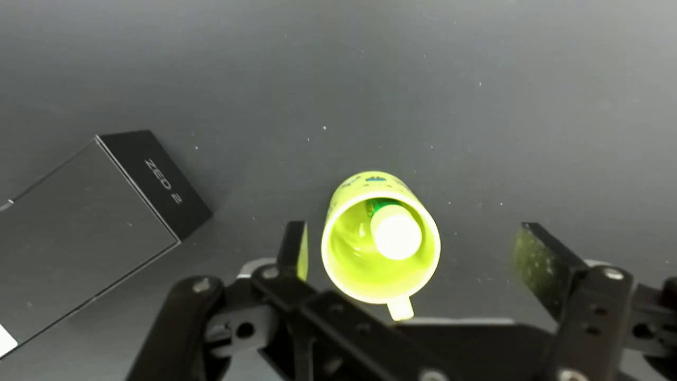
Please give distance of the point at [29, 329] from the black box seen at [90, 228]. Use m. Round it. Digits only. 0.11
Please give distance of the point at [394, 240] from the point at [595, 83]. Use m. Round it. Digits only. 0.25
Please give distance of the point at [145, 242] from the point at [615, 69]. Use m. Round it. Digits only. 0.42
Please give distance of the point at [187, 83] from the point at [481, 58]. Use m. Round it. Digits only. 0.26
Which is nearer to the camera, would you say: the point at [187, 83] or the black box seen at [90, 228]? black box seen at [90, 228]
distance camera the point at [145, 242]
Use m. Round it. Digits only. 0.30
